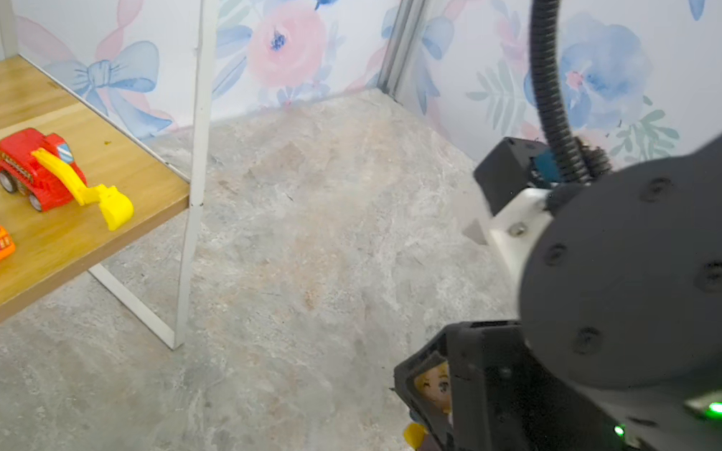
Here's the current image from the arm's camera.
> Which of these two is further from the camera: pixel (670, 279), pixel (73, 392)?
pixel (73, 392)
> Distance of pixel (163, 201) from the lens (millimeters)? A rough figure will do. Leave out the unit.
276
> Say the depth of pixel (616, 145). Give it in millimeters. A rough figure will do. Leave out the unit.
681
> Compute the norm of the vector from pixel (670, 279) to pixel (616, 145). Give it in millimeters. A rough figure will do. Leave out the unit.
634
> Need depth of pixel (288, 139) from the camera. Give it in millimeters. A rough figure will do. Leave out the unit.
654
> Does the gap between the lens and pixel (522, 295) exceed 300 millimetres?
No.
